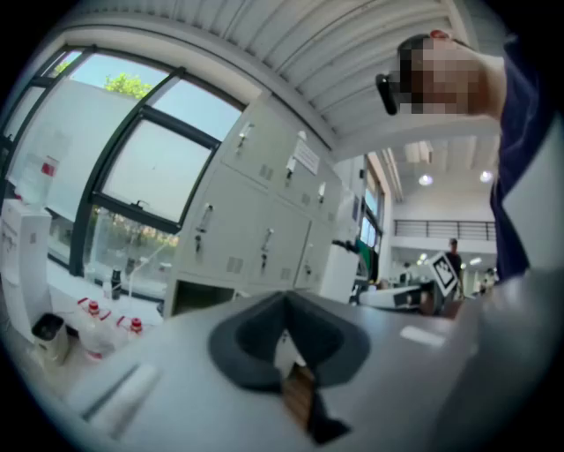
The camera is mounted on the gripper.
Q: Who's farther from the camera here, pixel (174, 228) or pixel (286, 118)?
A: The farther one is pixel (286, 118).
Q: Find the depth of pixel (177, 267). Roughly is fine.
A: Depth: 15 in.
Q: What depth would a depth sensor at the camera report for pixel (303, 146)? Roughly is fine.
A: About 30 in.
